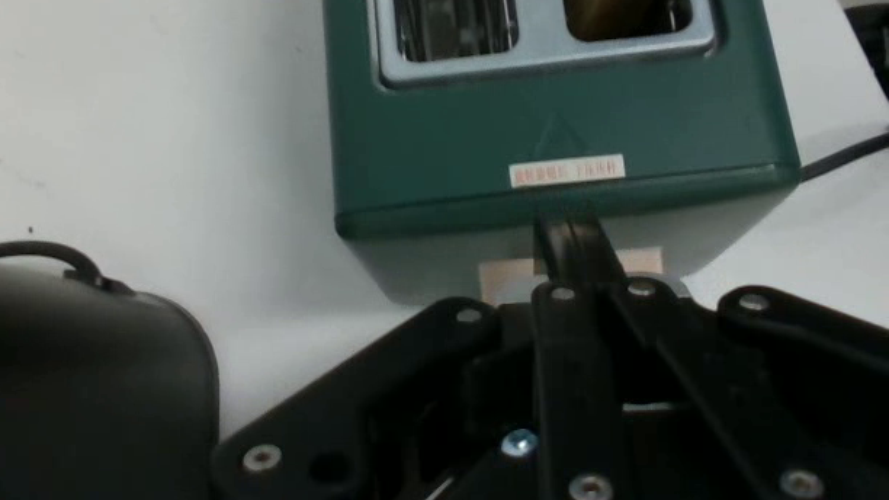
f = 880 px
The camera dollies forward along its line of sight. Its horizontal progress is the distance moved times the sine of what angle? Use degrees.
Approximately 12 degrees.
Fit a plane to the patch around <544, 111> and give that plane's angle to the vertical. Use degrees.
Approximately 89 degrees.
